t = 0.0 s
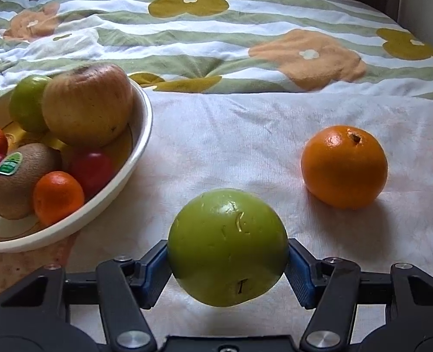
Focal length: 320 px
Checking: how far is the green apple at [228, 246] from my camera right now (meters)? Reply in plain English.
The camera's distance to the green apple at [228, 246] comes out to 0.114 m.

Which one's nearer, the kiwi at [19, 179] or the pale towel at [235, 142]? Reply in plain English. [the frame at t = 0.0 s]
Between the pale towel at [235, 142] and the kiwi at [19, 179], the nearer to the camera turns out to be the kiwi.

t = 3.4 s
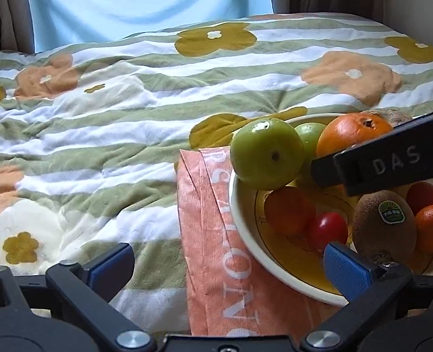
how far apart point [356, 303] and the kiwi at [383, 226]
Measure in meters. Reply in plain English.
Between point [356, 303] and the kiwi at [383, 226], the distance is 0.137 m.

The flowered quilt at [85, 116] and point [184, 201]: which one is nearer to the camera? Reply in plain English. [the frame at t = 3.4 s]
Checking the flowered quilt at [85, 116] against point [184, 201], the one with less depth is point [184, 201].

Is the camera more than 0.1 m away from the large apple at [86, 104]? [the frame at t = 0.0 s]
yes

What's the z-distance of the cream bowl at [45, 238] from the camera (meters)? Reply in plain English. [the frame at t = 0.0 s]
From the lens, the cream bowl at [45, 238] is about 0.162 m away.

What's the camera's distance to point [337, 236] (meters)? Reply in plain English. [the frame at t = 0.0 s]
The z-distance from the camera to point [337, 236] is 0.197 m.

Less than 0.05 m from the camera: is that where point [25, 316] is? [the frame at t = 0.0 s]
no

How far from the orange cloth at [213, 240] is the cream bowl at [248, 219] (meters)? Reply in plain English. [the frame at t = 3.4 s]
The direct distance between the cream bowl at [248, 219] and the orange cloth at [213, 240] works out to 0.031 m.

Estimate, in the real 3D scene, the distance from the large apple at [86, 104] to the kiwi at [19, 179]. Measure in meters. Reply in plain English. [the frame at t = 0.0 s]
The straight-line distance between the large apple at [86, 104] and the kiwi at [19, 179] is 0.070 m.

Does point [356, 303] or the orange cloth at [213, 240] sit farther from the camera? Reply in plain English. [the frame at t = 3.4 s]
Ranking point [356, 303] and the orange cloth at [213, 240] by depth, the farther comes out as the orange cloth at [213, 240].

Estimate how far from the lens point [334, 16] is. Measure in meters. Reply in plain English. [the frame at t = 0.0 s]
Point [334, 16] sits 0.913 m from the camera.

